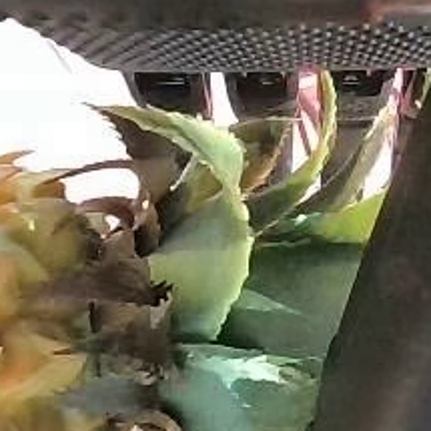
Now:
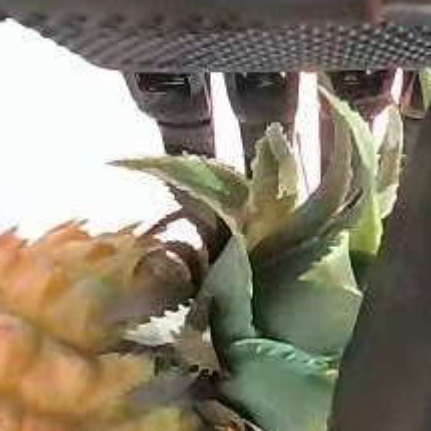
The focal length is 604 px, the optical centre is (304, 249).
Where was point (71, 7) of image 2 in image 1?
on the gripper
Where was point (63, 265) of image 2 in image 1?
moved
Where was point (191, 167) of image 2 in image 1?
moved
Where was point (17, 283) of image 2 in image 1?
moved
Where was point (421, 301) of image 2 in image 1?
on the gripper
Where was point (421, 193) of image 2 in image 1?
on the gripper
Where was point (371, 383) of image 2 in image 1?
on the gripper
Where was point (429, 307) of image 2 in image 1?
on the gripper
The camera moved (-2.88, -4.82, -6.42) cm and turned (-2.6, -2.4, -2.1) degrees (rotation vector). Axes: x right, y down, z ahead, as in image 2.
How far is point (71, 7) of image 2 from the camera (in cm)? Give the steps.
In image 1: it moves with the camera, so can't triangulate
Estimated depth ≈ 6.3 cm
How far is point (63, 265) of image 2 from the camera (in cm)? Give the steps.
In image 1: it moved, so can't triangulate
Estimated depth ≈ 12.6 cm
